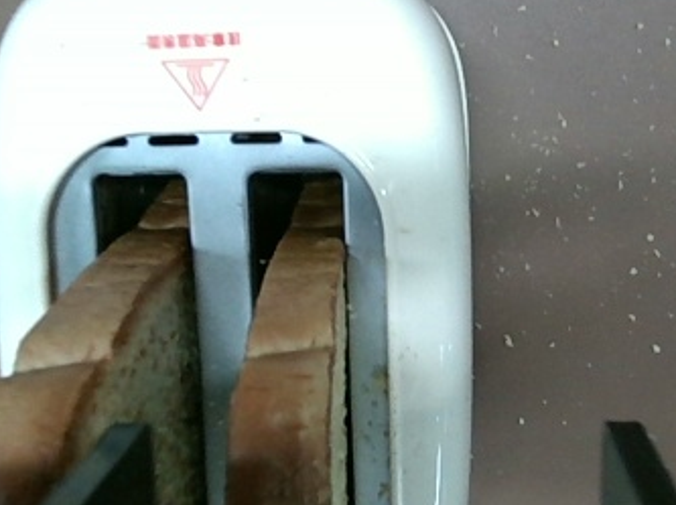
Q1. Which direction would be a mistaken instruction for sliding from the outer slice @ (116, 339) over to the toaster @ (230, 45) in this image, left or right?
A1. left

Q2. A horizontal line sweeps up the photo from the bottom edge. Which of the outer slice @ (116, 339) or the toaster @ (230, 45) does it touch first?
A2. the outer slice

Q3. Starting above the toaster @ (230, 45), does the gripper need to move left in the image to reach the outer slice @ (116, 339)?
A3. yes

